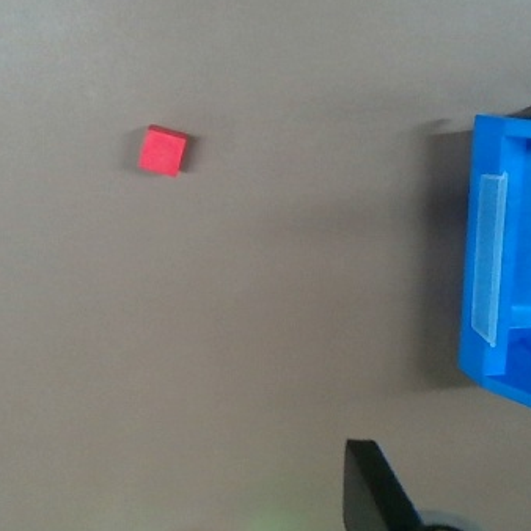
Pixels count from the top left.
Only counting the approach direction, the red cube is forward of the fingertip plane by 384 mm.
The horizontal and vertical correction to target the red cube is 27 mm to the left and 117 mm up.
